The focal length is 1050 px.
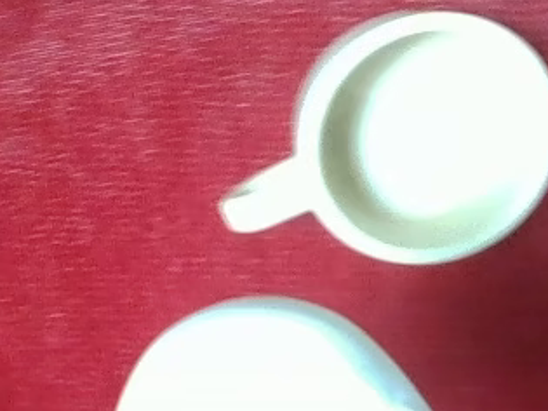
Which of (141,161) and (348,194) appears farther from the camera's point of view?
(141,161)

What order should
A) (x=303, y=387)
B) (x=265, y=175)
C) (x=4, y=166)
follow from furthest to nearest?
(x=4, y=166) > (x=265, y=175) > (x=303, y=387)

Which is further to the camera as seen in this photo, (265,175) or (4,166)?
(4,166)

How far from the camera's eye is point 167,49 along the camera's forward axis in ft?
0.87

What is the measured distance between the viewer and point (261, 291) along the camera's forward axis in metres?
0.28

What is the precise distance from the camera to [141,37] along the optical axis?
10.41 inches

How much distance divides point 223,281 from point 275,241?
0.02 metres

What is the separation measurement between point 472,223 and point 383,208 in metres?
0.02

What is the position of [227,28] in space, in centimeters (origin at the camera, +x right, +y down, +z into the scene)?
(-1.2, -4.4, 26.4)

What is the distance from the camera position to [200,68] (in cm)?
26.6

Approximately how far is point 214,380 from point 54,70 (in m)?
0.17

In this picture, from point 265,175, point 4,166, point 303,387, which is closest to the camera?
point 303,387

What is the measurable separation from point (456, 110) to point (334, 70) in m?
0.04

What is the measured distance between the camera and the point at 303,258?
10.87 inches

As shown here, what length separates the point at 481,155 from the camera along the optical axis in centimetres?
25.1

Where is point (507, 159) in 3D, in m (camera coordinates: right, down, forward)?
(0.053, -0.010, 0.243)

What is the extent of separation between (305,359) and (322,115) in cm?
13.2

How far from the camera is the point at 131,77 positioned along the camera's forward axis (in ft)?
0.87

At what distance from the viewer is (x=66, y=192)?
271mm

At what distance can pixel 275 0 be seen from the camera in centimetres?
26.3

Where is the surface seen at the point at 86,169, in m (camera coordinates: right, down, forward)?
(-0.048, -0.009, 0.270)
